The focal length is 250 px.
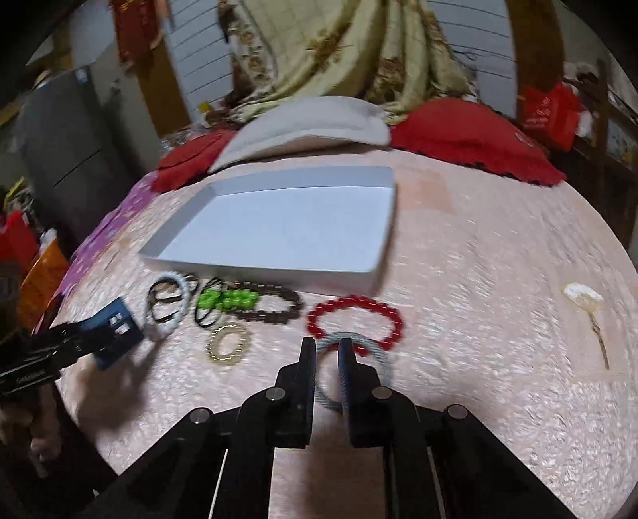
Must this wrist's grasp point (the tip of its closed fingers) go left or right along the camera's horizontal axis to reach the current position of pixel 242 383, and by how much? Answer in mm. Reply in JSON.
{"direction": "left", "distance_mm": 61}

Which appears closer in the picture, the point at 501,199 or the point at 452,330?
the point at 452,330

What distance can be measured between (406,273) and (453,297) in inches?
1.95

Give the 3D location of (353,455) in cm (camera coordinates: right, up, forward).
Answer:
(2.0, -10.6, 12.4)

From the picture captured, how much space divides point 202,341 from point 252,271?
8.1cm

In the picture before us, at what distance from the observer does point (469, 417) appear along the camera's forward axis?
6.3cm

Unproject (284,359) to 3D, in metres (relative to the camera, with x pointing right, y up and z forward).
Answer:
(-0.028, -0.058, 0.181)

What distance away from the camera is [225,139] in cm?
56.2

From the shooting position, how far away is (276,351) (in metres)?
0.19

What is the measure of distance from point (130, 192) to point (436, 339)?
43.44 inches

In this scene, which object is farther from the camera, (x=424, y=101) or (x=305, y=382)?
(x=424, y=101)

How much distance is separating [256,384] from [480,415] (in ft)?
0.53

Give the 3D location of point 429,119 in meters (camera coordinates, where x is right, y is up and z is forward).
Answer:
(0.228, 0.344, 0.397)

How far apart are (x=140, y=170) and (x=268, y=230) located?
75.40 inches

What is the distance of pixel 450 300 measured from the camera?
18.5 centimetres

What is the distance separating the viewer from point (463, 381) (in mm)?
140

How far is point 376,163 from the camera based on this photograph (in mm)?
384

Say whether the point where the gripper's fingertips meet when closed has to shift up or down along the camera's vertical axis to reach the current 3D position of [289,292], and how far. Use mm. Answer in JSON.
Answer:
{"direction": "up", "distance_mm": 29}

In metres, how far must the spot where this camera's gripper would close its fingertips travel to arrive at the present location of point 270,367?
0.07

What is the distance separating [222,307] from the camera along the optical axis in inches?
8.65

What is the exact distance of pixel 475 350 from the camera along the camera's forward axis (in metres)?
0.15

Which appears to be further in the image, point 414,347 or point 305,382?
point 414,347

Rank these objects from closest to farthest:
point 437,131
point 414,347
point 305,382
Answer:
point 305,382 < point 414,347 < point 437,131

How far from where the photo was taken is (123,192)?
45.46 inches

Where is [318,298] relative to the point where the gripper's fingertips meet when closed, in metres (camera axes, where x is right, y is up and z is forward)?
(-0.003, 0.023, 0.086)

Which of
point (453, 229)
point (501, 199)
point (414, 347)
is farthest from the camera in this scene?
point (501, 199)

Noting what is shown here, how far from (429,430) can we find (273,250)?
241mm
